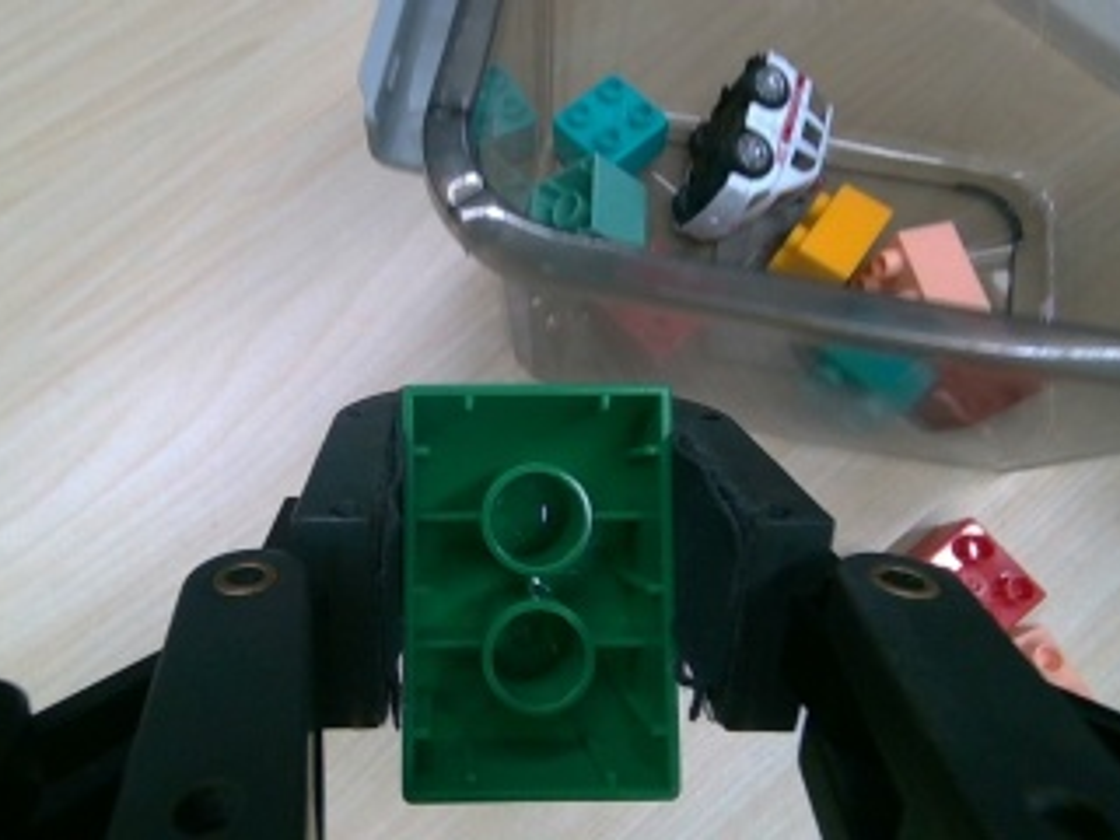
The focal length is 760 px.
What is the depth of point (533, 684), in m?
0.09
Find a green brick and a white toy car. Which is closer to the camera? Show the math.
Green brick: at (540, 691), depth ≈ 8.8 cm
White toy car: at (757, 148), depth ≈ 25.2 cm
Compare the depths: 8.8 < 25.2
Closer: green brick
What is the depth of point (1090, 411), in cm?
18.6
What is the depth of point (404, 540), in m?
0.09
